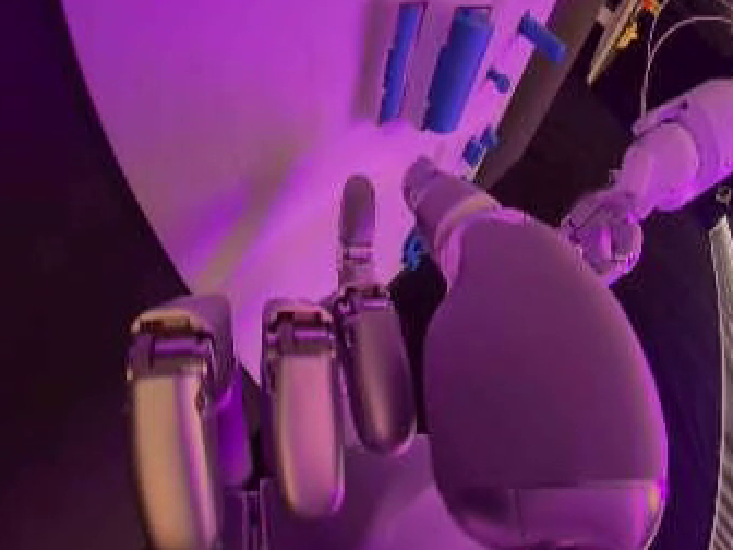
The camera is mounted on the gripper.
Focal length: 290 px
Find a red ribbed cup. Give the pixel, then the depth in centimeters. No red ribbed cup visible
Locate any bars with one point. <457, 68>
